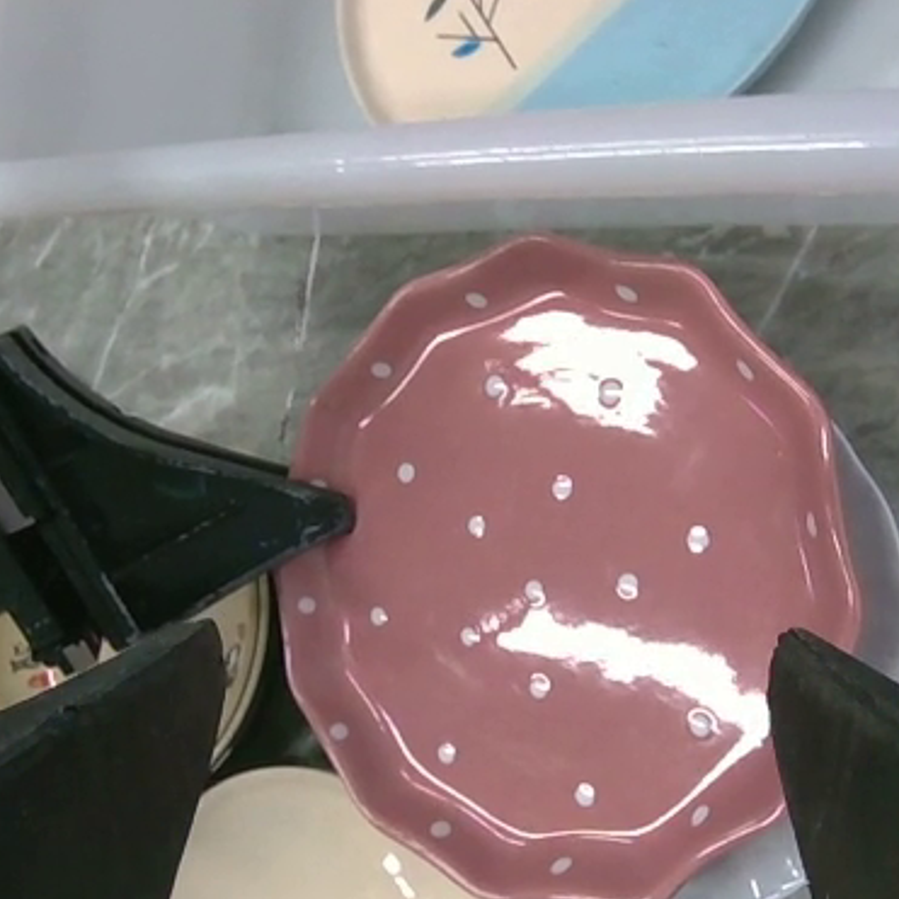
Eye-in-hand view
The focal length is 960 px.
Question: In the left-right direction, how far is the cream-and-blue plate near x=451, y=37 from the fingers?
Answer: left: 2.5 centimeters

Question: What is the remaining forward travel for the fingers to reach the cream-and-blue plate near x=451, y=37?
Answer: roughly 30.1 centimeters

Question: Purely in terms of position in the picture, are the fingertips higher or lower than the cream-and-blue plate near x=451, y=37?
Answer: lower

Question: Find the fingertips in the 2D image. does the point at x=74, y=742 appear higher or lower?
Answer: lower

